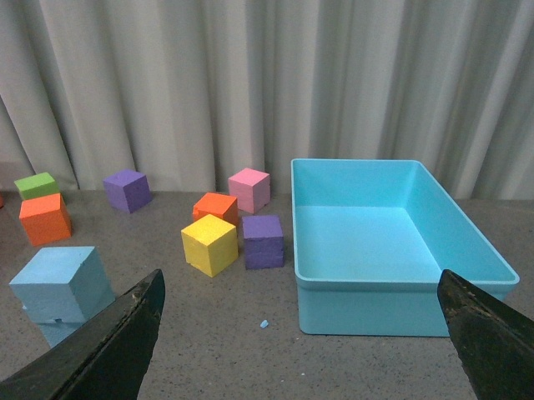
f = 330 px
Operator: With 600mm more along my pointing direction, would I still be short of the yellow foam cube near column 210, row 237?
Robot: no
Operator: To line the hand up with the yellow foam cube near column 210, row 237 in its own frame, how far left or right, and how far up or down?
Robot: left by 3.6in, then down by 8.3in
